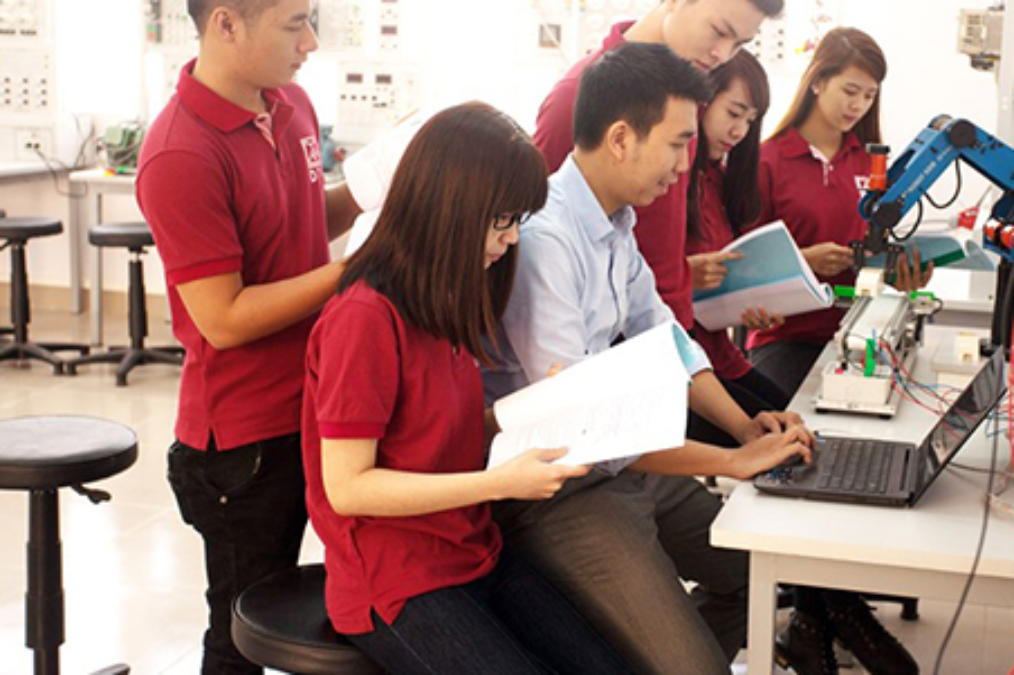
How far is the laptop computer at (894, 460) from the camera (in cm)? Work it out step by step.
Edges: (758, 491), (1005, 374)
True size ≈ 39.4 cm
Size in pixels = √((1005 - 758)² + (491 - 374)²) = 273 px
Focal length ≈ 1360 px
Distance from the camera = focal length · true size / size in pixels = 1360 · 39.4 / 273 = 196.3 cm
